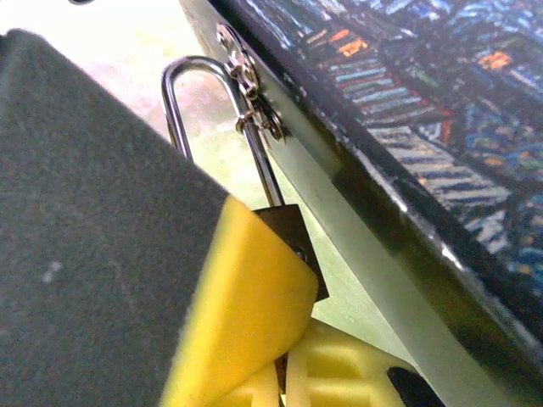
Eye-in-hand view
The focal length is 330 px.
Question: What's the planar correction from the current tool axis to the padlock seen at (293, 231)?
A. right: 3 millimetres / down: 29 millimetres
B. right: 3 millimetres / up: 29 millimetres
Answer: B

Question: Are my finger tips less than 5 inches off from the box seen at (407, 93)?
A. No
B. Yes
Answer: B

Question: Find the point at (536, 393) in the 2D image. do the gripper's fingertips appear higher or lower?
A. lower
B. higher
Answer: B

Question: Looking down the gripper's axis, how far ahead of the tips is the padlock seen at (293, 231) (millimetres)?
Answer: 6 millimetres

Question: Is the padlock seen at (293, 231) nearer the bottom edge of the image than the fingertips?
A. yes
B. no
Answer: B

